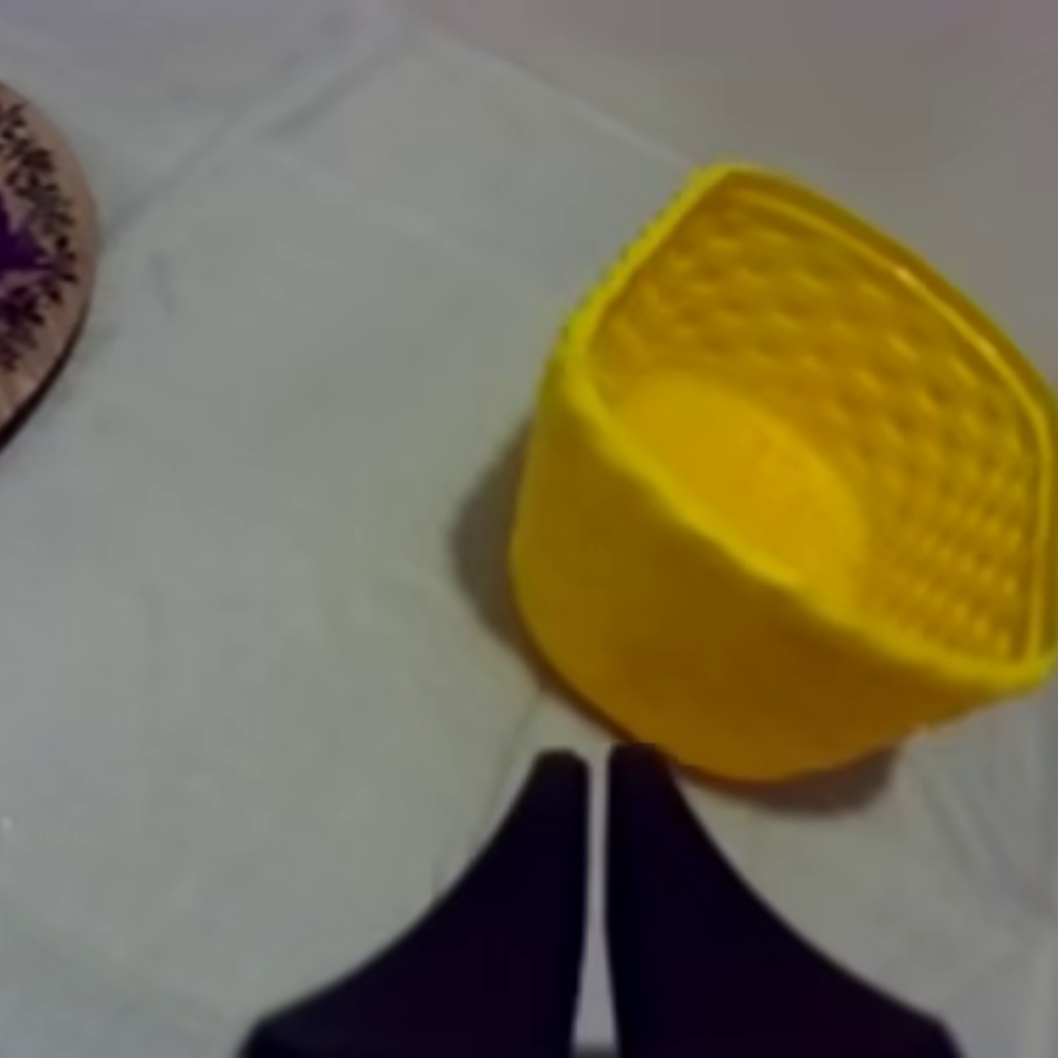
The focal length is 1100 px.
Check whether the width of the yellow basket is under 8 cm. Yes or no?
No
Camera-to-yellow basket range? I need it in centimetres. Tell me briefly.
It's roughly 28.9 cm from the lens.
